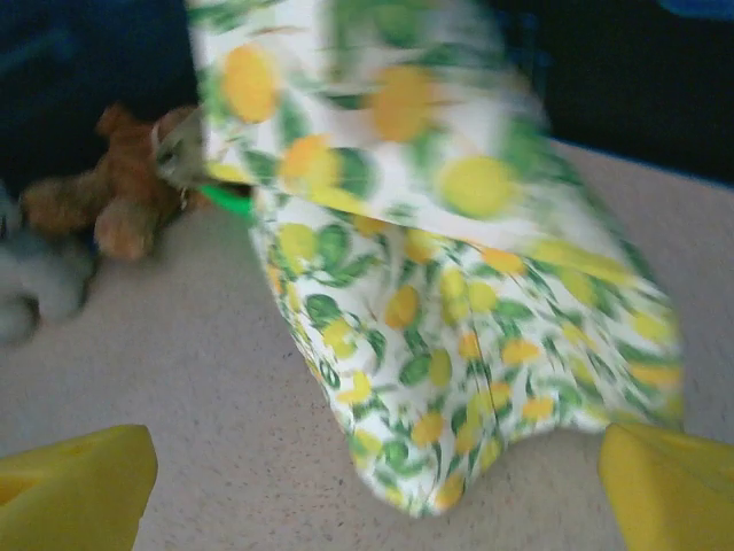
- Who's closer to the camera, the spot at <406, 370> or the brown plush toy at <115, 195>? Tell me briefly.
- The spot at <406, 370>, by the look of it.
- Range to the spot at <88, 79>? Roughly is fine. Answer in a sentence.
- That's 608 mm.
- From the camera, how far is the spot at <661, 411>? Roughly is fine. Tell me briefly.
- Roughly 215 mm.
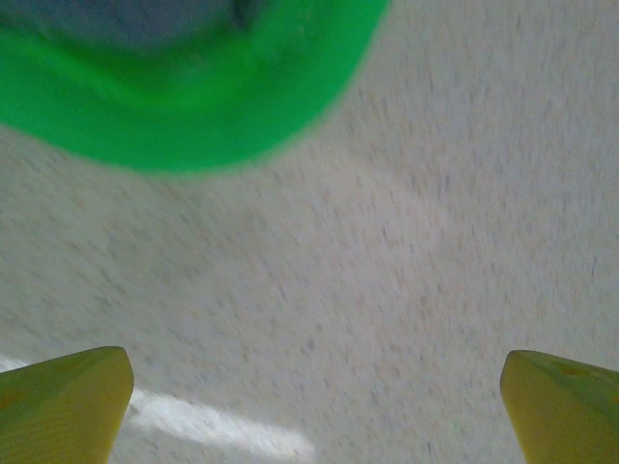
- Who's closer to the camera, the speckled table at <387, 290> or the spot at <58, 289>? Tell me briefly.
- The spot at <58, 289>, by the look of it.
- Range to the spot at <519, 180>? Roughly is fine. Answer in a sentence.
- That's 275 mm.
- From the camera, how far is the spot at <578, 336>? Roughly is fine. Tell me briefly.
- Roughly 322 mm.
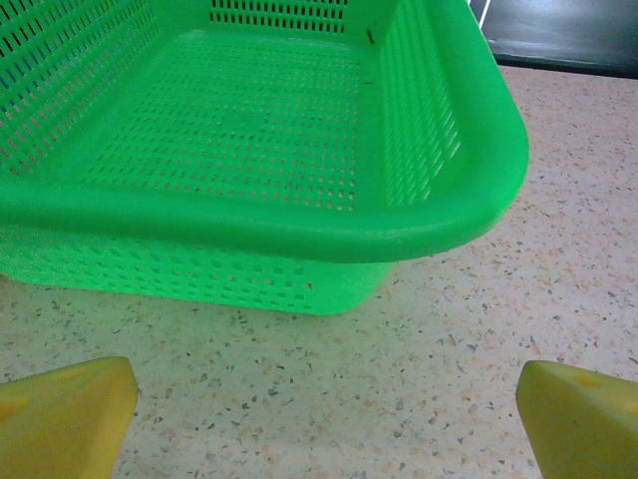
- Who's closer to the camera, the spot at <49, 55> or the basket at <299, 225>? Tell me briefly.
- The basket at <299, 225>, by the look of it.
- Range to the spot at <208, 426>? Roughly is fine. Answer in a sentence.
- That's 152 mm.
- From the camera, how far is the spot at <91, 314>? Roughly is fine. Tell me briefly.
- Roughly 182 mm.
